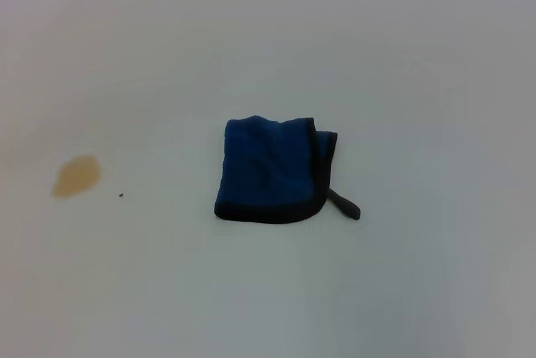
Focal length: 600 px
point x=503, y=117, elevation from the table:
0.0 cm
